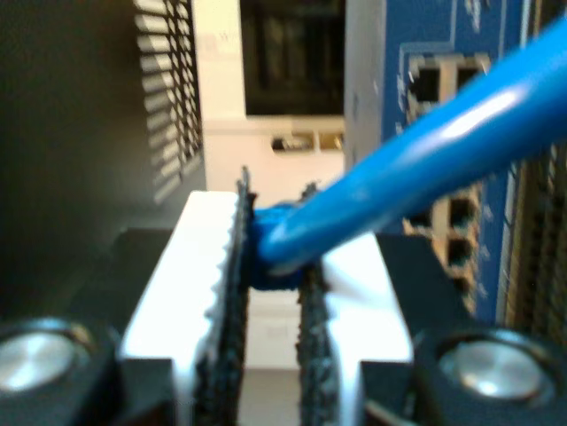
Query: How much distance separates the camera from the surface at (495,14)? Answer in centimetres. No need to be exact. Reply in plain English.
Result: Along the camera's viewing axis, the surface at (495,14) is 17 centimetres out.
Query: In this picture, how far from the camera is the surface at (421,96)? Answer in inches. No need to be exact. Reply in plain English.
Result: In this image, the depth of the surface at (421,96) is roughly 7 inches.
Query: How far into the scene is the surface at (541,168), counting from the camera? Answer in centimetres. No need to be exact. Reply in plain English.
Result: The surface at (541,168) is at a depth of 17 centimetres.
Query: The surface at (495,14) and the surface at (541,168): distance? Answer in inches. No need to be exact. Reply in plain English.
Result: From the surface at (495,14) to the surface at (541,168) it is 2 inches.
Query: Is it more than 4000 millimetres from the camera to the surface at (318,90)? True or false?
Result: false
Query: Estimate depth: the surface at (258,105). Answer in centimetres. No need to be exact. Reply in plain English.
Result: The distance from the camera to the surface at (258,105) is 200 centimetres.
